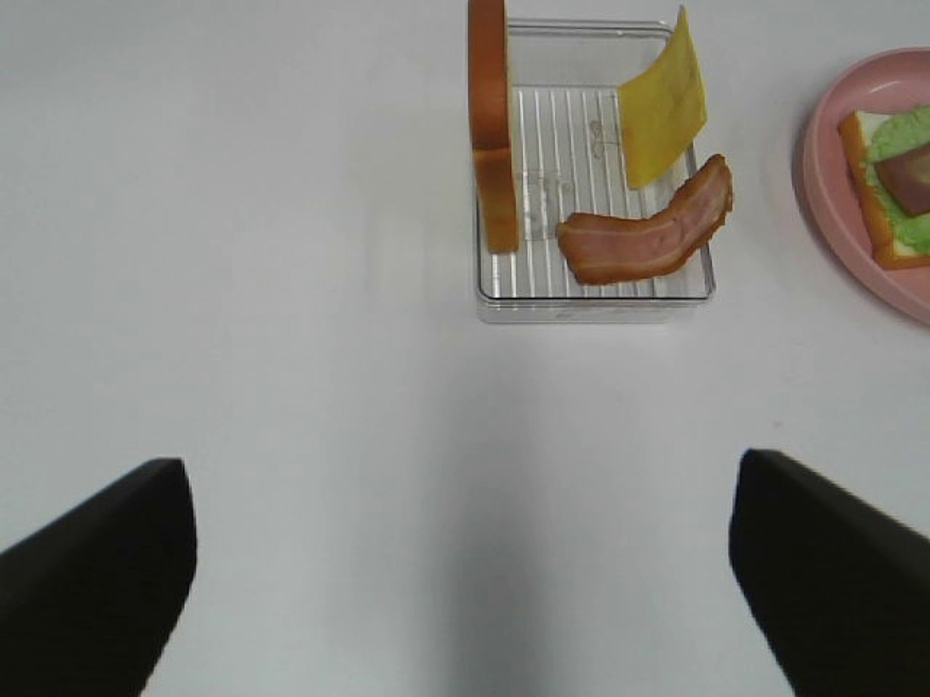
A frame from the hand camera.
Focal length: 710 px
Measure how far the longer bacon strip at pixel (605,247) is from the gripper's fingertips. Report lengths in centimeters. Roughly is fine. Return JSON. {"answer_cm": 35}
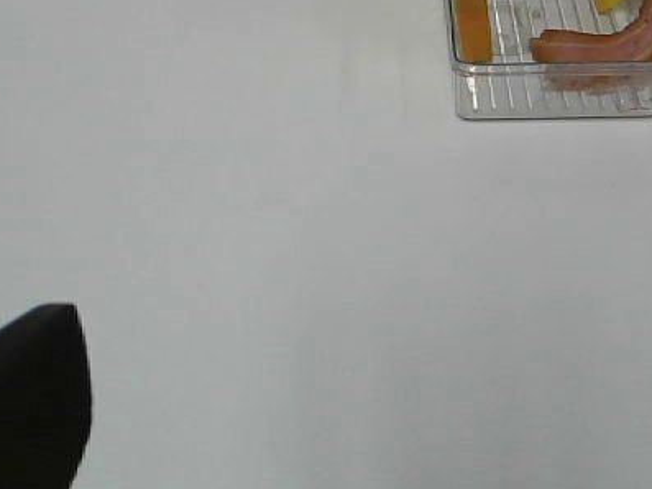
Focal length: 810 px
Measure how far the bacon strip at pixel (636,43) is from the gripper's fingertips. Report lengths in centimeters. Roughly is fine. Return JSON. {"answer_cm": 41}
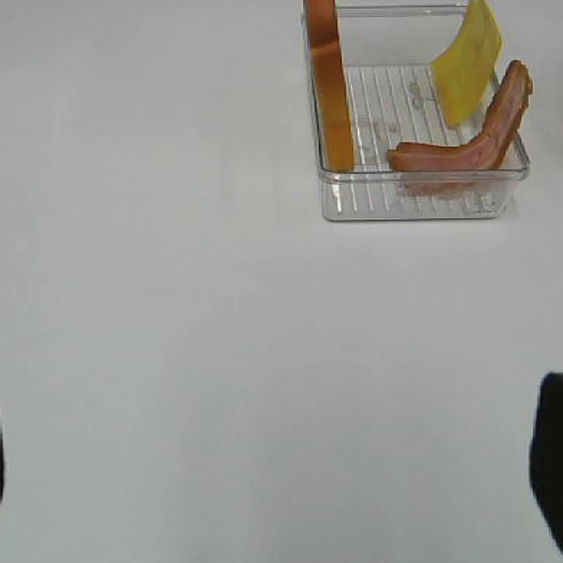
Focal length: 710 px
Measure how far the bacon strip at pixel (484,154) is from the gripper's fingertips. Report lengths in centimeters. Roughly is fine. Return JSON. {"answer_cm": 42}
